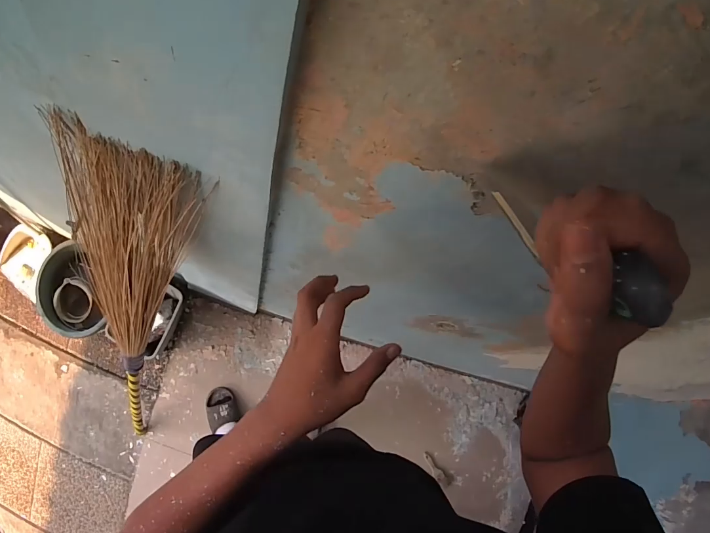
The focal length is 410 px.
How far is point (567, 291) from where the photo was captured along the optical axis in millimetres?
145

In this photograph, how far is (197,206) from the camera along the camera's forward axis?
47.3cm

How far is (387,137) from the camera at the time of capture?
0.316 meters

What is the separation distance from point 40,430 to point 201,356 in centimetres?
76.4

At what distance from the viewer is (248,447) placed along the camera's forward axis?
338 millimetres

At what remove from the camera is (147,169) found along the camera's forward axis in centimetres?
42.5

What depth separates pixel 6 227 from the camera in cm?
123.6

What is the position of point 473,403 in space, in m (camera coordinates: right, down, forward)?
(0.511, 0.584, 1.606)

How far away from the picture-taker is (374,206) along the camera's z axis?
1.456 ft

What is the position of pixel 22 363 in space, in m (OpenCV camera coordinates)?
(-1.258, 0.389, 1.120)

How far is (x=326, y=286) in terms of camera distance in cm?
43.0

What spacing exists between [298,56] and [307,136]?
100 millimetres

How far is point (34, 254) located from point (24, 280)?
0.115 metres

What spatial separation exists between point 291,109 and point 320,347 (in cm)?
20.9

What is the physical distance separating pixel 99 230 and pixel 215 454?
0.424 m

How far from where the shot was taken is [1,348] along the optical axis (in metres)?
1.111

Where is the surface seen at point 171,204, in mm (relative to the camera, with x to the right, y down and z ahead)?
(-233, -78, 473)

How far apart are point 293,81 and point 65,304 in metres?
1.311
